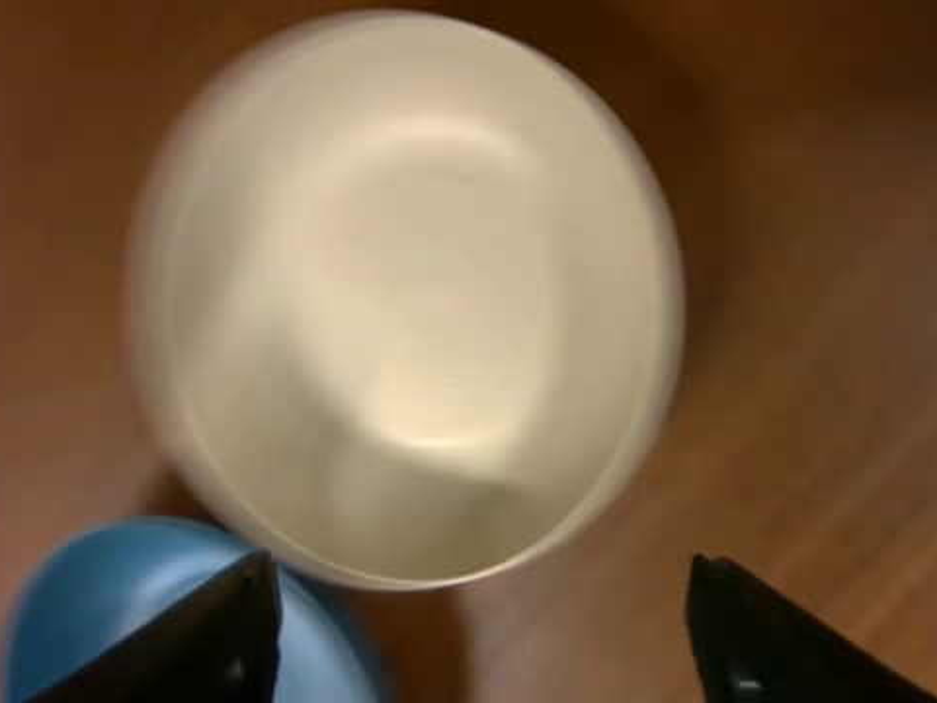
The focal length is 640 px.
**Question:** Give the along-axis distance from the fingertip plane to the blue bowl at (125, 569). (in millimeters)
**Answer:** roughly 152 millimeters

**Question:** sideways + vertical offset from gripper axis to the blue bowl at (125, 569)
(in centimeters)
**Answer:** left 18 centimeters, down 15 centimeters

